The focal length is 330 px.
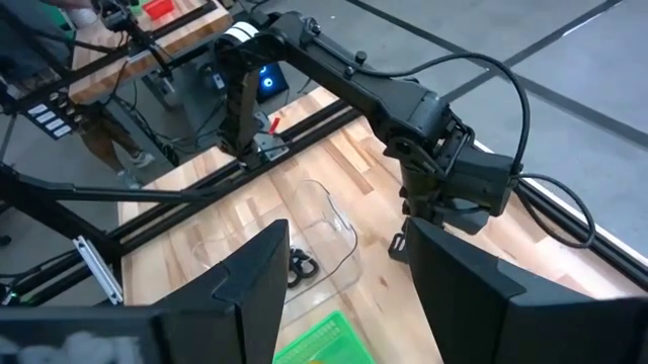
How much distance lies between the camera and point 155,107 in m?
2.619

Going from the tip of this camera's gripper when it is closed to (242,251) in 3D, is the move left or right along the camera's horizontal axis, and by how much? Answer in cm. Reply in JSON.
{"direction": "left", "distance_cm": 3.0}

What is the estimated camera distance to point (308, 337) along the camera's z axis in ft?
1.533

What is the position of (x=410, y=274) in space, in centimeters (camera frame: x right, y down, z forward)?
(14.1, 15.0, 53.1)

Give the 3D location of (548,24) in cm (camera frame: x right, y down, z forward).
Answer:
(150.0, -104.3, 217.6)

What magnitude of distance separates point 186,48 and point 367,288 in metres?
1.388

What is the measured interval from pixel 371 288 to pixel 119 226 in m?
0.591

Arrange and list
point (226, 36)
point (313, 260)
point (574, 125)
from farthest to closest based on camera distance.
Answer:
point (574, 125) > point (313, 260) > point (226, 36)

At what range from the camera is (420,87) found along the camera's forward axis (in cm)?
37.2

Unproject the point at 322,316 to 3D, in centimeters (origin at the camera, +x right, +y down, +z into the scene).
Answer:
(-0.1, 21.7, 52.7)

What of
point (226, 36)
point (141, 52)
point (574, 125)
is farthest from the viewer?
point (574, 125)

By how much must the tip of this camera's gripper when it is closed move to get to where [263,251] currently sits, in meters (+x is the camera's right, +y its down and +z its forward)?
(-0.025, -0.001, -0.028)

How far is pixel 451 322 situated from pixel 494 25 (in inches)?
110.18

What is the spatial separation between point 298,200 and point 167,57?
3.808 feet

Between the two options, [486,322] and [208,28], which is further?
[208,28]

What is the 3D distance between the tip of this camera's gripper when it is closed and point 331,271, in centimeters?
48.2

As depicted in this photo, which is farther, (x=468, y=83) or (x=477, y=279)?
(x=468, y=83)

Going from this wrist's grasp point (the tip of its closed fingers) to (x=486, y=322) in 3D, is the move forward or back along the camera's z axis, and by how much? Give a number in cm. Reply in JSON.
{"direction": "back", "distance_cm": 4.4}

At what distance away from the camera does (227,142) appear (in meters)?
0.672

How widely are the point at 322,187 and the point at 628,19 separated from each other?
97.00 inches

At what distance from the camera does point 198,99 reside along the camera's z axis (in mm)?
2294

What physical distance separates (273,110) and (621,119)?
6.395ft

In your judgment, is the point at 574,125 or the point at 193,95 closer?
the point at 574,125

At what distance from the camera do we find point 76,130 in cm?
156.5

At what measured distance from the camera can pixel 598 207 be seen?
1359mm

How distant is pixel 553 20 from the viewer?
218.8 centimetres

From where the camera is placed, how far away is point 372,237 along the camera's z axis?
592 millimetres
